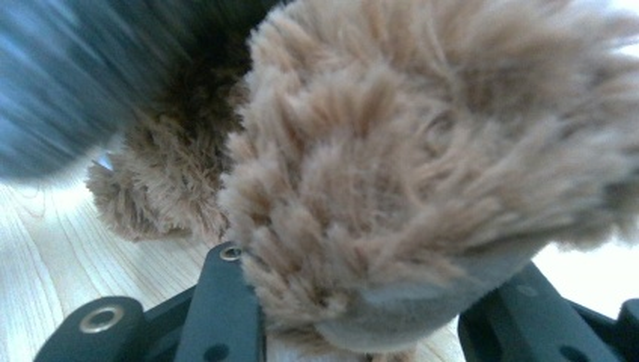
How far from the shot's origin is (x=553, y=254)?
0.13 meters

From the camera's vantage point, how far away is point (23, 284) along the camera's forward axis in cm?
20.9

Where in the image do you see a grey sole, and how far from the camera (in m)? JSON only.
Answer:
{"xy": [404, 312], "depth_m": 0.061}

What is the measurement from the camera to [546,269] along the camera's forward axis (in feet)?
0.42

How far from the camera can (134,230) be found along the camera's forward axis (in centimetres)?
17.3

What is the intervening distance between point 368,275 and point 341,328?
0.052ft

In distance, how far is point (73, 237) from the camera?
0.747 ft

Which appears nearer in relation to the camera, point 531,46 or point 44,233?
point 531,46

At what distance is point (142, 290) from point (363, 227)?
0.546 feet

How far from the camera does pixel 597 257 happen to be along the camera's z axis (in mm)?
125

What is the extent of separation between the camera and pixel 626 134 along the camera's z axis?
0.05m

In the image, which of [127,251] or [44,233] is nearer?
[127,251]

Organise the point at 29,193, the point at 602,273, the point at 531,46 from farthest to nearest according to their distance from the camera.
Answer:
the point at 29,193, the point at 602,273, the point at 531,46

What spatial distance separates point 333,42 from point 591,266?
5.22 inches

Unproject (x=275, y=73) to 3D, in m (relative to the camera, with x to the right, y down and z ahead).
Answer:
(-0.008, -0.020, 0.062)

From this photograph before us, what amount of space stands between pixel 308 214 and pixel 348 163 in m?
0.01

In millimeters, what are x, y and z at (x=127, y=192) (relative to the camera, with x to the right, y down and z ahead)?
(-95, 6, 162)

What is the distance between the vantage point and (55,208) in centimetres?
26.2
